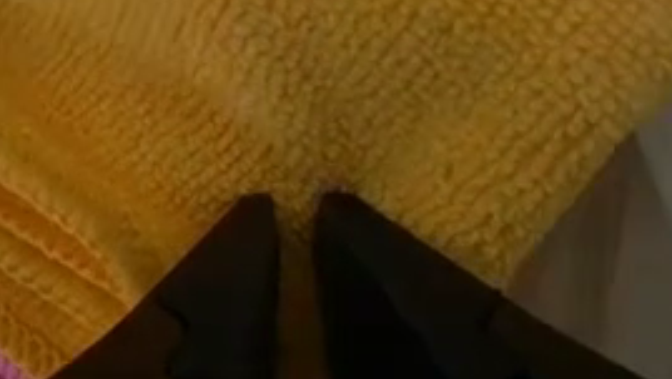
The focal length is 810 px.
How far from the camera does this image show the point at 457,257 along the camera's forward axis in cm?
9.7

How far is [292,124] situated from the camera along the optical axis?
9.9 cm

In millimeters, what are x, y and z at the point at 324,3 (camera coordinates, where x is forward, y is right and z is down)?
(97, -2, -22)

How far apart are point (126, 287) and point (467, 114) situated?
0.151ft

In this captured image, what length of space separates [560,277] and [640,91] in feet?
0.081

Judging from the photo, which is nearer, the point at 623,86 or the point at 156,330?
the point at 156,330

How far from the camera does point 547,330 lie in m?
0.073

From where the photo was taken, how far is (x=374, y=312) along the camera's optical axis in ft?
0.272

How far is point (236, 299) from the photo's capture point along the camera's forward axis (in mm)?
74

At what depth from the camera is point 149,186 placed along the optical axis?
102 millimetres

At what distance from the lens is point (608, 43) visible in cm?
9.3

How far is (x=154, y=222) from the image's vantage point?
0.102m

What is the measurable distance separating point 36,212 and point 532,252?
0.063m

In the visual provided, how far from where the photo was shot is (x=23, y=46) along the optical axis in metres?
0.105

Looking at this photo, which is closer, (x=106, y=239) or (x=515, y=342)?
(x=515, y=342)

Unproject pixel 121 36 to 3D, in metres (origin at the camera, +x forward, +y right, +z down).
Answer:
(0.103, -0.028, -0.020)

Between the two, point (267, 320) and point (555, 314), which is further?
point (555, 314)

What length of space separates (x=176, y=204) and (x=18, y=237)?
22 mm

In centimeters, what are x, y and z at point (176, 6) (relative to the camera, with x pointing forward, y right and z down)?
(10.0, -2.0, -2.3)

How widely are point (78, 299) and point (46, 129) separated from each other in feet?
0.074

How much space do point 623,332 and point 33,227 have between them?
2.90 inches
